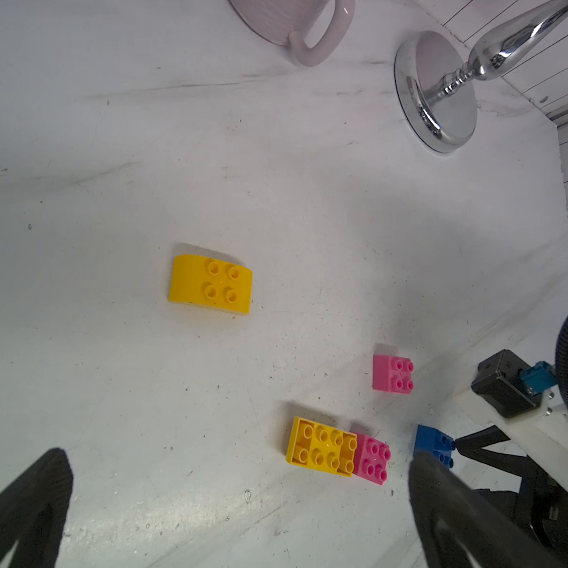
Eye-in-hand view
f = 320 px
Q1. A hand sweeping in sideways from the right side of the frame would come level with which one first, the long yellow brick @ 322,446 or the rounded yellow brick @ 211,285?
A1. The long yellow brick

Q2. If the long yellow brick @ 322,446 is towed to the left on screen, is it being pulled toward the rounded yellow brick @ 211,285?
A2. Yes

